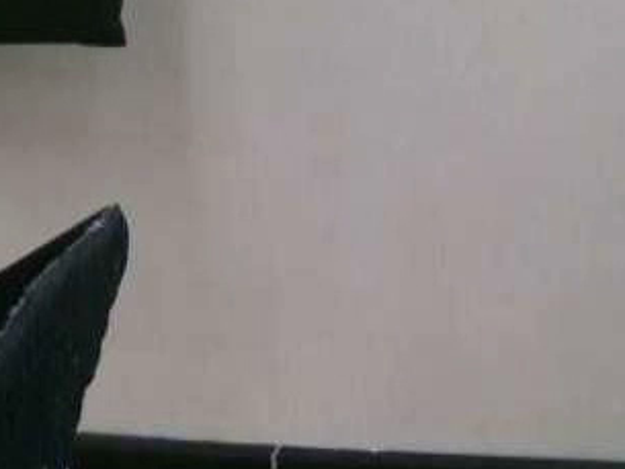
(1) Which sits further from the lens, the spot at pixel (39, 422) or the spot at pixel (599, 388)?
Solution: the spot at pixel (599, 388)
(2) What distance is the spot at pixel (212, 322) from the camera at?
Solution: 48.7 cm
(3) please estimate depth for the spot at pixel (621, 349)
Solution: 47.9 cm
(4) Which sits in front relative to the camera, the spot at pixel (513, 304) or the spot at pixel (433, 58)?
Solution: the spot at pixel (433, 58)
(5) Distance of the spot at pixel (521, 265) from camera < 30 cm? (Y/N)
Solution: N
